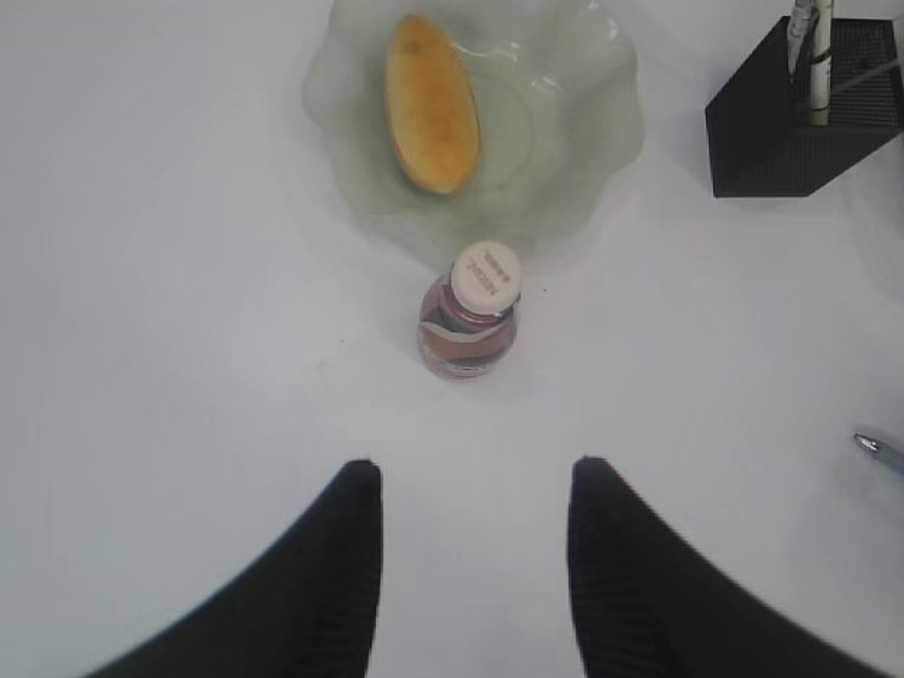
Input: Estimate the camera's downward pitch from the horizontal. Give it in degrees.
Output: 79
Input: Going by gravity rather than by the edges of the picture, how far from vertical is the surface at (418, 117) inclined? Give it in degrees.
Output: 72
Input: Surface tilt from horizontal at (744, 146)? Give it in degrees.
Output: 89
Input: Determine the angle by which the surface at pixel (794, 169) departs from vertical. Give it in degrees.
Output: 1
